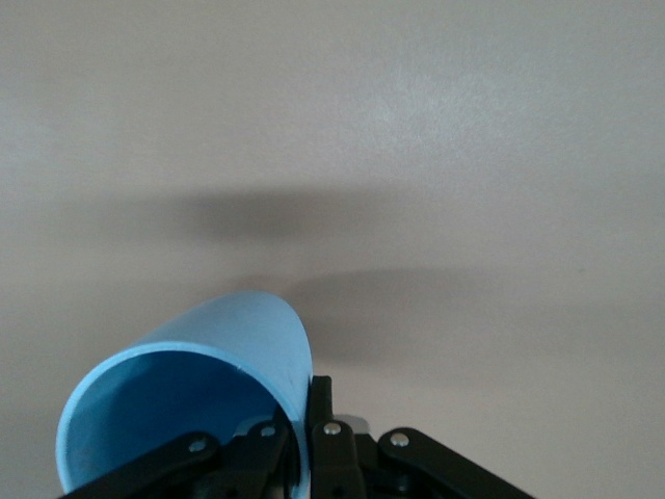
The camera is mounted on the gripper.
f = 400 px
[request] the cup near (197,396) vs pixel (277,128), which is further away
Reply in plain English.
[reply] Of the cup near (197,396) and pixel (277,128), the camera is farther from pixel (277,128).
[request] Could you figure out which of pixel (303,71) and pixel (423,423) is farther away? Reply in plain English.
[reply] Comparing how far pixel (303,71) and pixel (423,423) are from the camera, the farther is pixel (423,423).
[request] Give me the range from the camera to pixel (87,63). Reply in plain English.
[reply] Seen from the camera, pixel (87,63) lies at a depth of 228 millimeters.
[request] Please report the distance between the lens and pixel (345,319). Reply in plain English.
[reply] Along the camera's viewing axis, pixel (345,319) is 254 millimeters out.
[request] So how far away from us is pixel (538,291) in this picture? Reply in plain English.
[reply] From where the picture was taken, pixel (538,291) is about 242 millimeters away.
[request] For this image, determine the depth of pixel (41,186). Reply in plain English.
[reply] Pixel (41,186) sits 246 millimeters from the camera.
